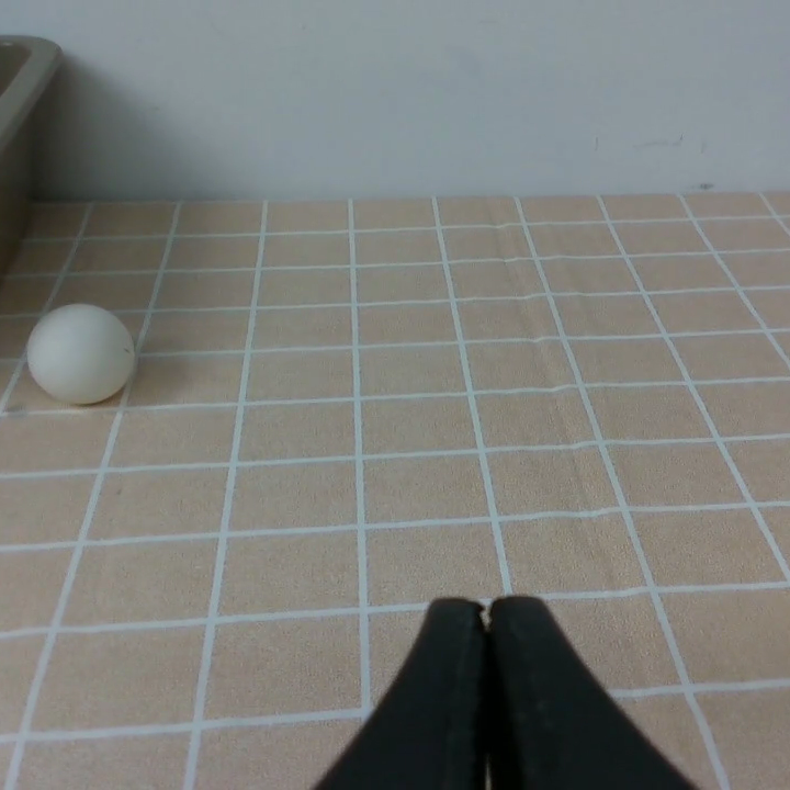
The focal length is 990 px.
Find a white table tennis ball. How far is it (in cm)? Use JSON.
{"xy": [78, 341], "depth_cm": 39.3}
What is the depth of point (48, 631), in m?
0.32
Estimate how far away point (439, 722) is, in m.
0.09
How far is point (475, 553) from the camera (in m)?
0.34
